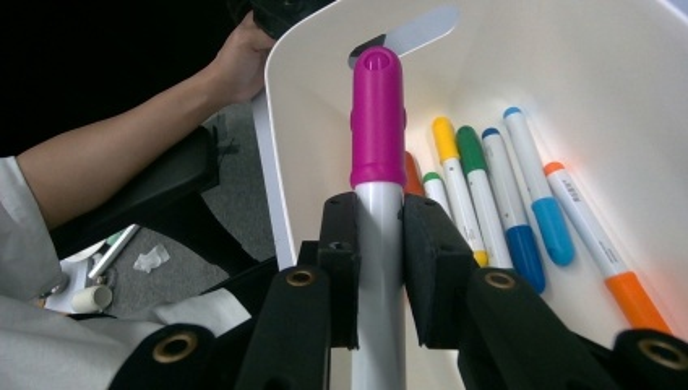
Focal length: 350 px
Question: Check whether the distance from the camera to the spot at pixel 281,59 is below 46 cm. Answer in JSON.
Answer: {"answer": true}

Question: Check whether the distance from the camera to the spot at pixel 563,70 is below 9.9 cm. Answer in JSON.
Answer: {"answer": false}

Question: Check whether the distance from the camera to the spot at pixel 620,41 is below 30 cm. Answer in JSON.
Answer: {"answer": true}

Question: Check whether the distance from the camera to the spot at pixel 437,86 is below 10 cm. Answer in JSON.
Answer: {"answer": false}

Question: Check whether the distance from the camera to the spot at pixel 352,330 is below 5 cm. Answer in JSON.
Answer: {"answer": false}

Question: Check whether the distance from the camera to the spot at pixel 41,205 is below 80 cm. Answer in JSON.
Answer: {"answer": true}

